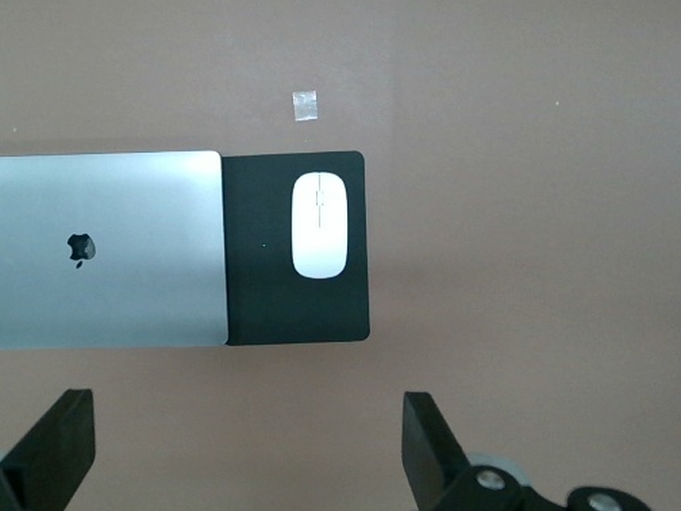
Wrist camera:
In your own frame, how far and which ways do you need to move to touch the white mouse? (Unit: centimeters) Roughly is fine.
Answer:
To get to the white mouse: 5 cm to the right, 2 cm up and 40 cm forward.
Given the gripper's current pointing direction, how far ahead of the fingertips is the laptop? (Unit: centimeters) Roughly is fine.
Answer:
39 cm ahead.
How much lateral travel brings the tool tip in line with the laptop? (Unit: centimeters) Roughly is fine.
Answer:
Roughly 21 cm to the left.
